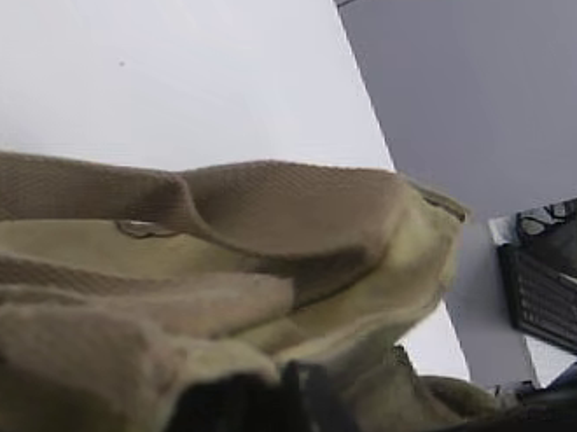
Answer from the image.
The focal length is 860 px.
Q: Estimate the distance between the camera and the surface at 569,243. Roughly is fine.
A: 146 cm.
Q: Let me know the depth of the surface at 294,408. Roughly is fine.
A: 10 cm.
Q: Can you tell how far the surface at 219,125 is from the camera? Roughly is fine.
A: 50 cm.
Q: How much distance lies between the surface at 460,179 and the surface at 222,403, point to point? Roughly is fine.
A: 123 cm.
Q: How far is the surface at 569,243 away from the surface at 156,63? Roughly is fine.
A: 114 cm.
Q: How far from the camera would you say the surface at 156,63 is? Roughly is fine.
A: 46 cm.
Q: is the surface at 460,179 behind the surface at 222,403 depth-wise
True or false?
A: True.
